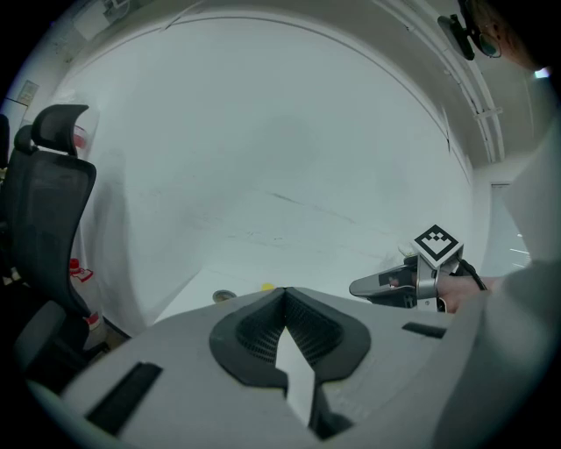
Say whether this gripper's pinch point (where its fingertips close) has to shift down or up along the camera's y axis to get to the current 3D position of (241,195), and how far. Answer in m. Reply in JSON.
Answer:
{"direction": "up", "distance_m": 0.145}

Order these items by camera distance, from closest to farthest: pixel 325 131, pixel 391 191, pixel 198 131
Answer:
pixel 198 131 < pixel 325 131 < pixel 391 191

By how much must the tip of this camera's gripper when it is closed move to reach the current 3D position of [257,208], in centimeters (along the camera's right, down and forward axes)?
(-9.0, -10.6, 31.7)

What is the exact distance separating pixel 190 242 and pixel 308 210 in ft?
1.408

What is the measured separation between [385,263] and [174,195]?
3.079 ft

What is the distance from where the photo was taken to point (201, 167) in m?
0.383

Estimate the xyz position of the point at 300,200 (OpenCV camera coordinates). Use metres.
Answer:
(0.061, -0.081, 0.445)

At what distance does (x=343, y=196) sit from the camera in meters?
0.467

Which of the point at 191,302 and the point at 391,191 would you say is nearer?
the point at 191,302

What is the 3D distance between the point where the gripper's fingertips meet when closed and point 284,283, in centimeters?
40.1

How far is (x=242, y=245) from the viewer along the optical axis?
0.434m

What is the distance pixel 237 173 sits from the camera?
1.326 feet

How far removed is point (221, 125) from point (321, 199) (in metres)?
0.439

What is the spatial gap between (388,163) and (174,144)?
88.7 centimetres

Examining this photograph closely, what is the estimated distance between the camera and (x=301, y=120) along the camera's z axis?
1.346ft

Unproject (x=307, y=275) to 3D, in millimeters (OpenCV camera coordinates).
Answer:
(96, 198, 483)

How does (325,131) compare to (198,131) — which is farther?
(325,131)

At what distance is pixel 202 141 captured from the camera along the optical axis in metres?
0.371

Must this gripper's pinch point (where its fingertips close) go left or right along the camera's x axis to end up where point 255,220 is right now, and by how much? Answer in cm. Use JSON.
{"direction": "left", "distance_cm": 9.6}

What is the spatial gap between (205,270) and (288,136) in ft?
1.812

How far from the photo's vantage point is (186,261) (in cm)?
41.0

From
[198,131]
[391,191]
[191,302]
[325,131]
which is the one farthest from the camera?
[391,191]

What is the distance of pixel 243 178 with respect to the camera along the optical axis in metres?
0.409

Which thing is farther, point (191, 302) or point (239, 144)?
point (239, 144)

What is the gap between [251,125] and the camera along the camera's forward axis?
38.9 centimetres

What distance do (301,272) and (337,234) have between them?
199 millimetres

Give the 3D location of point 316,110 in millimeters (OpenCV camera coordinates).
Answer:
(134, -444, 412)
